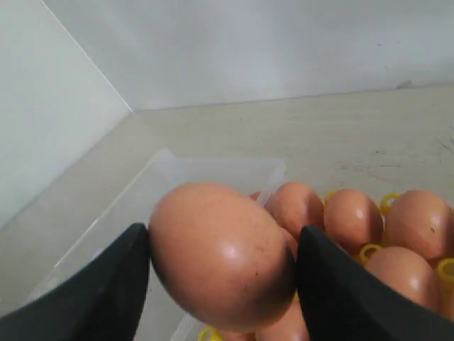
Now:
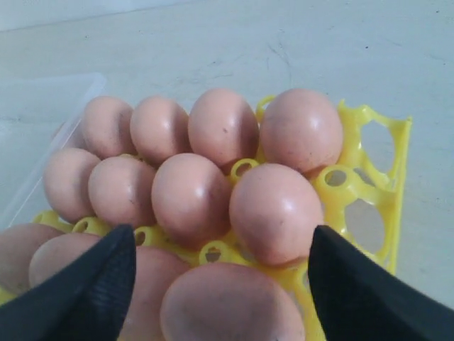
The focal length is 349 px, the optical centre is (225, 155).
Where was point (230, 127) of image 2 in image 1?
[437, 228]
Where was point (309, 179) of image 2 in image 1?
out of view
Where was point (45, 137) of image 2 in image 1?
hidden
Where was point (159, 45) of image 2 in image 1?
[316, 131]
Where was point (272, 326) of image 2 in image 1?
out of view
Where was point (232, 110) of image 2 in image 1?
[438, 212]
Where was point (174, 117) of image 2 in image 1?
[369, 209]
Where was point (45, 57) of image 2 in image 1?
[207, 133]
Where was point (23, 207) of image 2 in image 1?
hidden
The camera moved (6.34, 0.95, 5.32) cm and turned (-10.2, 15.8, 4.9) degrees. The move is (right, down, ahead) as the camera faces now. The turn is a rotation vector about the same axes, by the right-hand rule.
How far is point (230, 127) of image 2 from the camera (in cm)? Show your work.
In image 1: (437, 228)
Lens distortion: small
Without the rotation = (437, 228) rotated by (10.2, -15.8, -4.9) degrees = (322, 148)
Disparity in x = 322 − 230 = 92 px
Pixels from centre = 322 − 225 = 97 px
Depth = (focal length × move right − pixels from centre × move ahead) / disparity = (349 × 6.34 − 97 × 5.32) / 92 = (2212.66 − 516.04) / 92 = 1696.62 / 92 = 18.4 cm
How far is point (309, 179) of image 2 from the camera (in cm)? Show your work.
In image 1: out of view, so can't triangulate
Depth ≈ 17.5 cm
